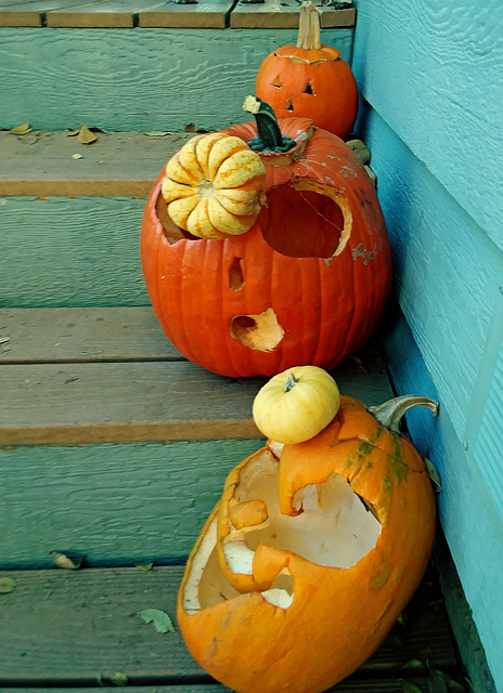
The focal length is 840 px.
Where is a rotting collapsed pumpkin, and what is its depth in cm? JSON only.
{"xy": [275, 263], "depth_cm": 100.6}
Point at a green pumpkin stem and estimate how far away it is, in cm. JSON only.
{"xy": [400, 408], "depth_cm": 97.1}
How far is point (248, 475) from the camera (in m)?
1.026
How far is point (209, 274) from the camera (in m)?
1.012
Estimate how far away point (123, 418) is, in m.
1.074
